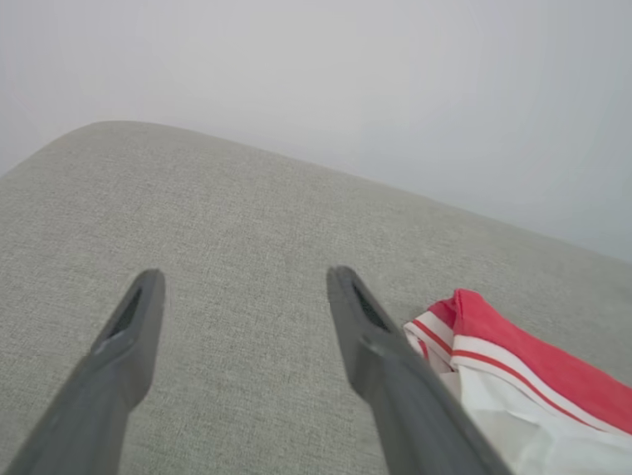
Prompt: What's the spatial distance between the spot at (316,290) and the spot at (220,66) in inches? Answer in a sentence.
Response: Measured point to point, the spot at (316,290) and the spot at (220,66) are 15.9 in apart.

Prompt: Estimate how far from the lens the spot at (316,290) is. Report lengths in inches. Answer in a sentence.
Response: The range from the camera to the spot at (316,290) is 11.3 in.

Prompt: Camera-to-spot at (493,41) range in inches? Answer in a sentence.
Response: From where the picture was taken, the spot at (493,41) is about 20.8 in away.

Prompt: Who's closer to the camera, the spot at (293,245) or the spot at (220,66)? Answer in a sentence.
Response: Comparing how far the spot at (293,245) and the spot at (220,66) are from the camera, the nearer is the spot at (293,245).

Prompt: The spot at (291,436) is how far from the camera in inches? Answer in a sentence.
Response: In this image, the depth of the spot at (291,436) is roughly 8.2 in.

